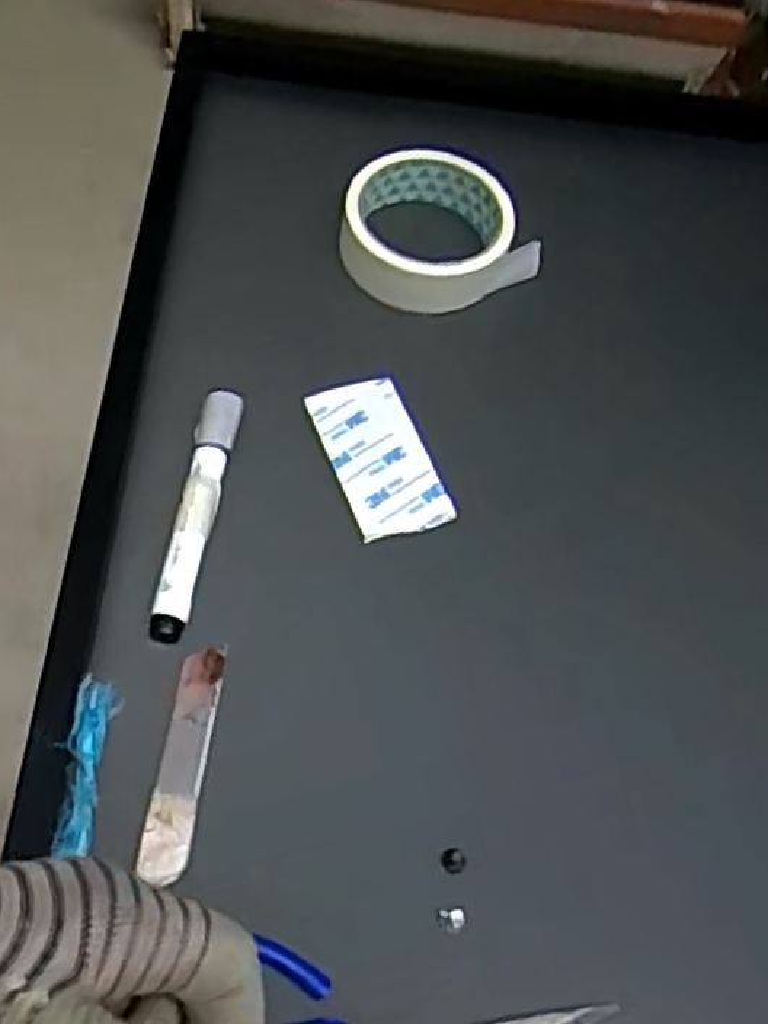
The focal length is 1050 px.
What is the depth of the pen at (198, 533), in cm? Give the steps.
Edge pixels: (227, 390), (161, 643)
True size across the view ≈ 12.3 cm
Size in pixels = √((227 - 161)² + (643 - 390)²) = 261 px
Depth = focal length · true size / size in pixels = 1050 · 12.3 / 261 = 49.5 cm
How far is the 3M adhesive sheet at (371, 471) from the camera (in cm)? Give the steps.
Edge pixels: (348, 384), (412, 533)
True size across the view ≈ 8.3 cm
Size in pixels = √((412 - 348)² + (533 - 384)²) = 162 px
Depth = focal length · true size / size in pixels = 1050 · 8.3 / 162 = 53.8 cm
